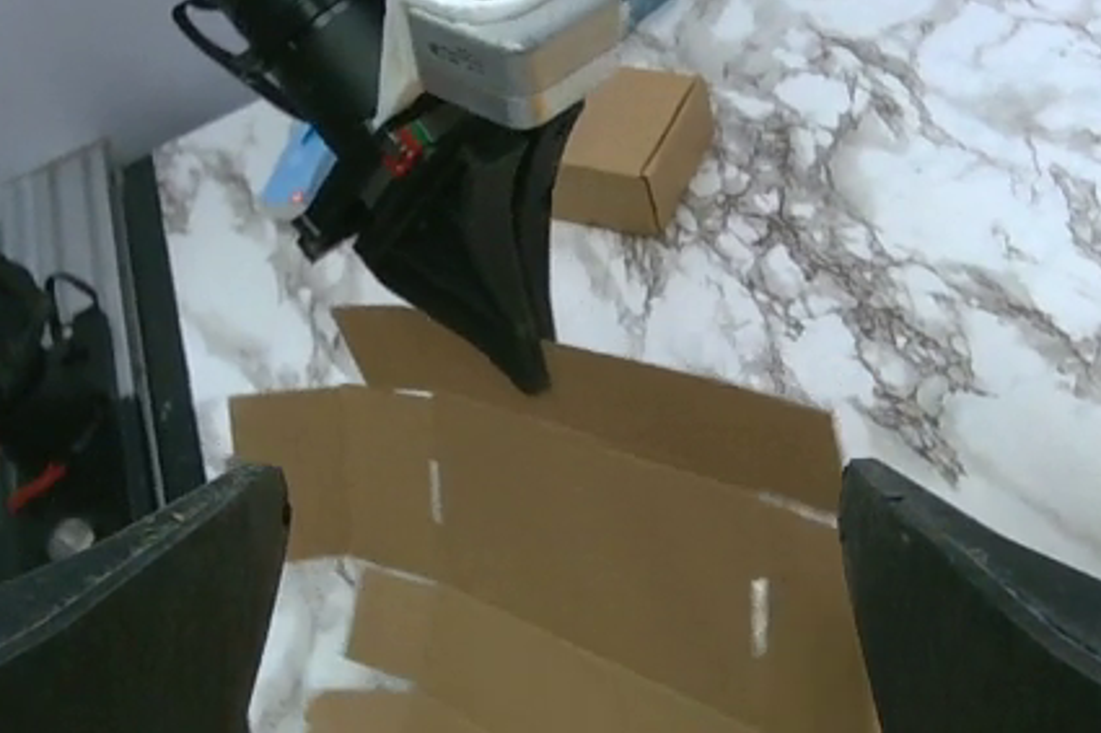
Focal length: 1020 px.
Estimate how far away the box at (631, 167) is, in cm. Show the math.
Actual size ≈ 10.4 cm
Endpoints: (616, 230), (656, 71)
Apparent size = √((656 − 616)² + (230 − 71)²) = 164 px
Depth = focal length × actual size / apparent size = 1020 × 10.4 / 164 = 64.7 cm
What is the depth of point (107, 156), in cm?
83.3
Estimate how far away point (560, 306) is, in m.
0.63
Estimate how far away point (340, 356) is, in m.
0.65
